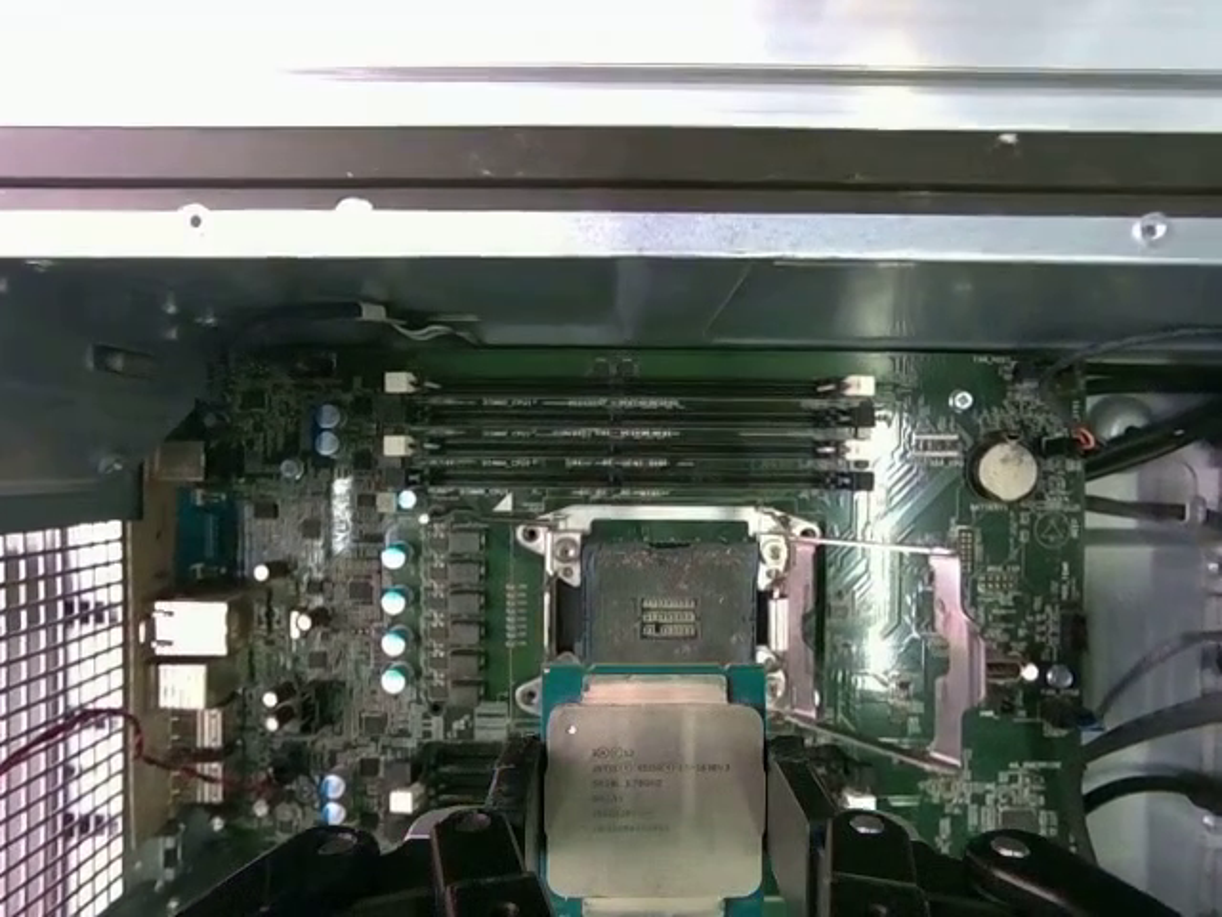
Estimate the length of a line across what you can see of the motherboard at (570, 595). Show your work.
True size ~ 29.9 cm
Edges: (182, 592), (1080, 600)
Apparent size = sqrt((1080 - 182)**2 + (600 - 592)**2) = 898 px
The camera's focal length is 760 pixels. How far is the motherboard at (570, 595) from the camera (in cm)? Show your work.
Depth = focal length * true size / apparent size = 760 * 29.9 / 898 = 25.3 cm
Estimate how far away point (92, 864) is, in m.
0.21
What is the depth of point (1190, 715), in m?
0.21
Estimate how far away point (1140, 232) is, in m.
0.11
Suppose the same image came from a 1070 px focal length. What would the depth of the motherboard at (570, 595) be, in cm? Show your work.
Depth = focal length * true size / apparent size = 1070 * 29.9 / 898 = 35.6 cm
